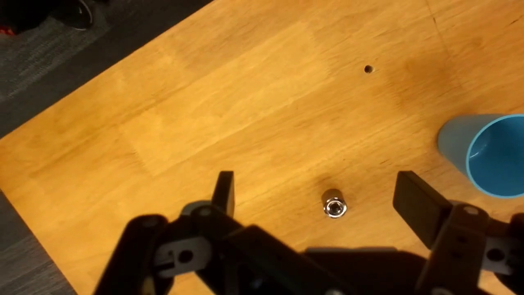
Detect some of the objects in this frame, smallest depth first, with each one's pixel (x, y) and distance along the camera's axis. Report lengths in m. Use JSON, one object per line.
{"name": "blue plastic cup", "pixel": [488, 149], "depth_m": 0.339}
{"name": "silver metal socket", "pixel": [335, 206], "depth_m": 0.357}

